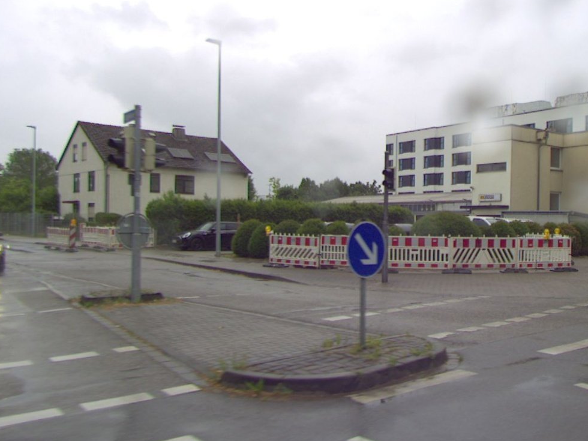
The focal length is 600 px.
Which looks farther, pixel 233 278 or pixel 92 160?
pixel 92 160

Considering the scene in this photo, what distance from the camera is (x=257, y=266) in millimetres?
19339

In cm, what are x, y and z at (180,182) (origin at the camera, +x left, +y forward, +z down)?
(1112, 6213, -362)

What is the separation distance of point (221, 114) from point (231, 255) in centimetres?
568

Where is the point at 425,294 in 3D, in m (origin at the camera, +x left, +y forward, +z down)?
(-2.82, 12.51, 1.54)

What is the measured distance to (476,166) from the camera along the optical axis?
118 feet

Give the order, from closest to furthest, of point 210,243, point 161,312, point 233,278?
point 161,312 < point 233,278 < point 210,243

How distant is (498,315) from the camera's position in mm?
9617

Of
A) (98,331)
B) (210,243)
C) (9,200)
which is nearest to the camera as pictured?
(98,331)

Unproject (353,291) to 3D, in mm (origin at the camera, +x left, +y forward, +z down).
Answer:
(-1368, 13343, 1539)

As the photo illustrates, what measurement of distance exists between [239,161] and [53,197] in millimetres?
18443

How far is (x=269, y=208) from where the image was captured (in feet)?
117

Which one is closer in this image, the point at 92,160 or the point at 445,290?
the point at 445,290

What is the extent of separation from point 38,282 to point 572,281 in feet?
42.5

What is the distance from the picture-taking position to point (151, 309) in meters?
10.3

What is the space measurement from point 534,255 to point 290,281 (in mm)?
10865

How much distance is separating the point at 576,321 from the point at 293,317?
446 centimetres

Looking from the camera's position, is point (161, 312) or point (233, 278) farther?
point (233, 278)

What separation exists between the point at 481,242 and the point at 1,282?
12495mm

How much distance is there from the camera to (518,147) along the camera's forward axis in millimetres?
33687

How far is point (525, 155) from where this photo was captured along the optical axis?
34018 mm

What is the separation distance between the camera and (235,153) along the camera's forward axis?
6415cm

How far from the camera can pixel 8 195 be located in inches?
2455
